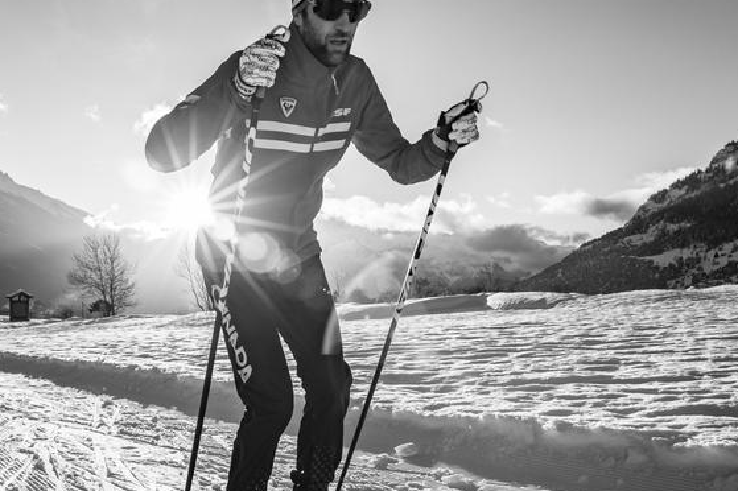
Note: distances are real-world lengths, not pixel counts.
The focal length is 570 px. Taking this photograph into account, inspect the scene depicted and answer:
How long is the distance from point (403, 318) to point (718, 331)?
12194 millimetres

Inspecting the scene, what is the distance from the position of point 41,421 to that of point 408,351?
603cm

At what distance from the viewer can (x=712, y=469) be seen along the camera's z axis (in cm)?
358

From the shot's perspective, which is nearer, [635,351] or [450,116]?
[450,116]

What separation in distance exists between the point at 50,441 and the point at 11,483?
4.23ft

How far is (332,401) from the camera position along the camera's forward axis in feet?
8.22

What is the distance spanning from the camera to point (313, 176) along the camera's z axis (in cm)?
270

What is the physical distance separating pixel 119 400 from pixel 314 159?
568 cm

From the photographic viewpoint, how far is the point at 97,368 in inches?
353

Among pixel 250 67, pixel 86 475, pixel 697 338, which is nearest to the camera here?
pixel 250 67

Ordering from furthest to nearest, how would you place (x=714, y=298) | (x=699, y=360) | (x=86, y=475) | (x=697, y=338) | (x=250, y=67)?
(x=714, y=298) > (x=697, y=338) > (x=699, y=360) > (x=86, y=475) > (x=250, y=67)

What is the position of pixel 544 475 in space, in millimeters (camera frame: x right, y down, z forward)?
(1204, 1596, 3923)

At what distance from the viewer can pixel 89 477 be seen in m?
3.49

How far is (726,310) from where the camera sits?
12.9 metres

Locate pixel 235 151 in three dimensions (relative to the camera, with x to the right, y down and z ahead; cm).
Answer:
(-62, -43, 262)

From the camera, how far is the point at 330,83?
2694mm

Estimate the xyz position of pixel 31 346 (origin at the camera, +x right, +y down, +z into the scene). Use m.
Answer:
(-9.70, 2.88, 15.47)

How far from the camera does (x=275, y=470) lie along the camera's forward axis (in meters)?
4.01

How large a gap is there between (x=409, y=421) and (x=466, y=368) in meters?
2.69

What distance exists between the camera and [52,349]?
1409cm

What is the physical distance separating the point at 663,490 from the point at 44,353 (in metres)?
12.3

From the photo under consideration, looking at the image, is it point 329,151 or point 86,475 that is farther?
point 86,475

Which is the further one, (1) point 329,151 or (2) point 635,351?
(2) point 635,351
